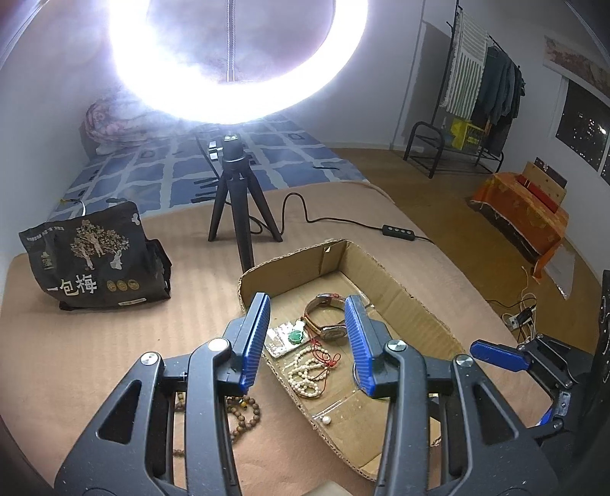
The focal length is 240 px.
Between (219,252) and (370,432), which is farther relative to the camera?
(219,252)

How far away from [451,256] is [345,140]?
48.87 inches

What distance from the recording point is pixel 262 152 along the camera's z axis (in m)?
0.72

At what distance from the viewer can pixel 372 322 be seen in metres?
0.10

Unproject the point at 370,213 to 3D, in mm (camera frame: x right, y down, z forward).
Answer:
(141, -60, 498)

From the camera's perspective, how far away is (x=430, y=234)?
1056 mm

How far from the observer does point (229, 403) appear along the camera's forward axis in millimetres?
193

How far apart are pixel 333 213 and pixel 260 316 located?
15.60 inches

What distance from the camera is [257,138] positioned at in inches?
32.85

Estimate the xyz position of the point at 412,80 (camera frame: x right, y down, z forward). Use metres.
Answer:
(0.922, -1.382, 1.523)

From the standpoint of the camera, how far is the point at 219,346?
76mm

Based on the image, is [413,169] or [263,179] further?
[413,169]

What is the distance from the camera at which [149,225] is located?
0.39 metres

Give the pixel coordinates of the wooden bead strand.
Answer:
[244,414]

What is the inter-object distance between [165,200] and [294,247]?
33.0cm

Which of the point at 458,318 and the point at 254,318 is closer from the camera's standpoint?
the point at 254,318

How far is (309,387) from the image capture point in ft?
0.72

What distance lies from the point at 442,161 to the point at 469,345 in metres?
2.20
